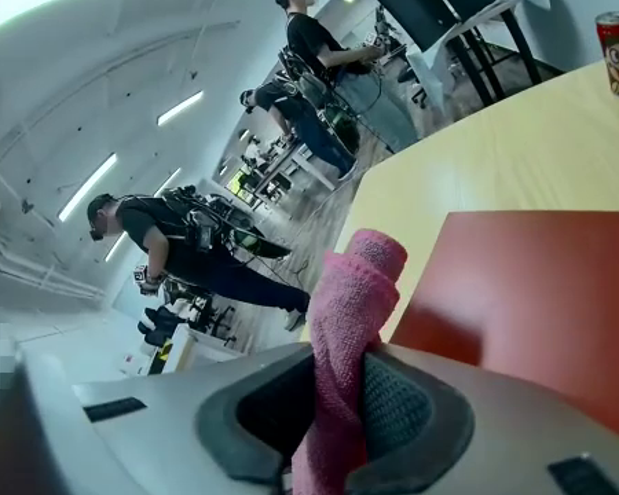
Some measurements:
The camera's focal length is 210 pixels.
Work out which of the spot at pixel [344, 323] and the spot at pixel [299, 248] is closer to the camera.
spot at pixel [344, 323]
distance camera the spot at pixel [362, 363]
Answer in inches. Number only.
3.4
does the camera sit more than 50 inches from the spot at pixel [352, 187]
(Y/N)
Y.
The spot at pixel [402, 377] or the spot at pixel [497, 330]: which one is nearer the camera?
spot at pixel [402, 377]
I'd like the distance from the camera to the spot at pixel [467, 151]. Answer in inches. Number only.
8.5
